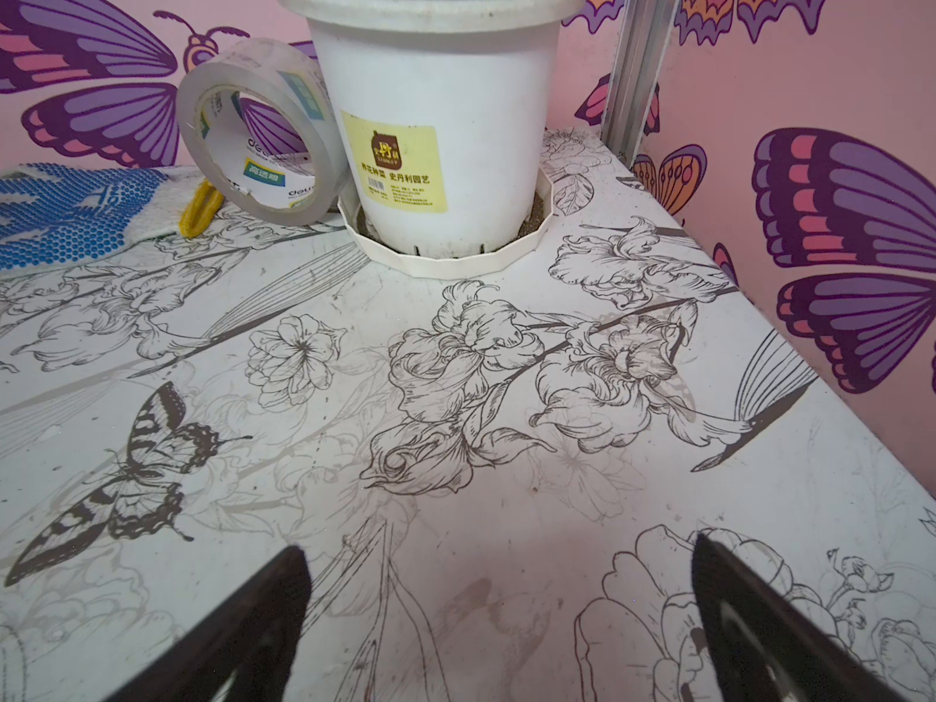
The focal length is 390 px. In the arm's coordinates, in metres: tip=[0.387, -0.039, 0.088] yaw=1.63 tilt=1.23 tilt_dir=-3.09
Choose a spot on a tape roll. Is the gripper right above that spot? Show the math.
Tape roll: pixel (282, 186)
Going straight down, the gripper lands at: (500, 636)
Offset right in the picture ≈ -0.175 m
Offset up in the picture ≈ 0.271 m
Picture right, in the arm's axes = (cos(yaw), sin(yaw)) = (cos(1.63), sin(1.63)) = (-0.059, 0.998)
Picture up, in the arm's axes = (-sin(yaw), cos(yaw)) = (-0.998, -0.059)
Move = offset right × picture right + offset up × picture up = -0.175 × (-0.059, 0.998) + 0.271 × (-0.998, -0.059) = (-0.260, -0.191) m
New position = tip + move = (0.387, -0.039) + (-0.260, -0.191) = (0.127, -0.230) m
Length of the move = √((-0.260)² + (-0.191)²) = 0.323 m
Lined up (within 0.02 m)? 0.323 ≥ 0.02, so no
